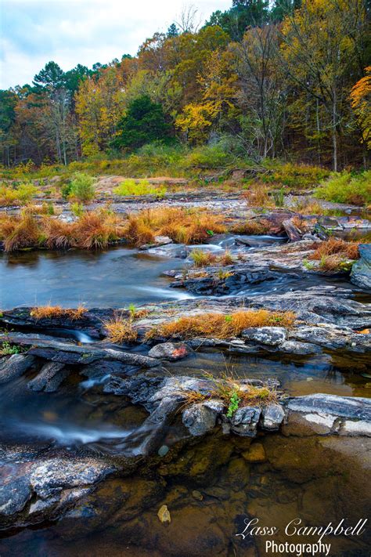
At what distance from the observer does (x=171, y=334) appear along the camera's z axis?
189 inches

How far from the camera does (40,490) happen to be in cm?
251

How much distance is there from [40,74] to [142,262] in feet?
236

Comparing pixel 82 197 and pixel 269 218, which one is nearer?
pixel 269 218

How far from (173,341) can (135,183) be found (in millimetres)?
21033

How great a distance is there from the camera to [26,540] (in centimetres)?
227

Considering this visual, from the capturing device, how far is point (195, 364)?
417 cm

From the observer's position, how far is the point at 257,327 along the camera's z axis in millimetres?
4766

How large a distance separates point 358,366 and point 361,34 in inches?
1158

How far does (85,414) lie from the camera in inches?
137

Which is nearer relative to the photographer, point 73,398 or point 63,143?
point 73,398

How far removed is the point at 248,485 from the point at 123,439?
115 centimetres

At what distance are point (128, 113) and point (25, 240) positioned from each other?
1269 inches

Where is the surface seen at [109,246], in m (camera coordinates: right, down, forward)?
(-2.46, -1.05, 11.59)

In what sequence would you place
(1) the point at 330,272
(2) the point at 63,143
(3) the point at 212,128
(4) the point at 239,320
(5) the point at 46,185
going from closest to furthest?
(4) the point at 239,320, (1) the point at 330,272, (5) the point at 46,185, (3) the point at 212,128, (2) the point at 63,143

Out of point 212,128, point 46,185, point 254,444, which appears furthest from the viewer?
point 212,128

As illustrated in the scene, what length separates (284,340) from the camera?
14.6 feet

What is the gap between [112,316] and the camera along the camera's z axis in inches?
222

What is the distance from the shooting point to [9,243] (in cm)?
1121

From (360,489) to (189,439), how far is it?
1321 mm

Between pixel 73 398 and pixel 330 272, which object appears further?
pixel 330 272

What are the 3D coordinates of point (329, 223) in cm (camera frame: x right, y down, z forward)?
(491, -186, 1207)

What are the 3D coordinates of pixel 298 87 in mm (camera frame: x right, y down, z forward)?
(9859, -16648, 30953)
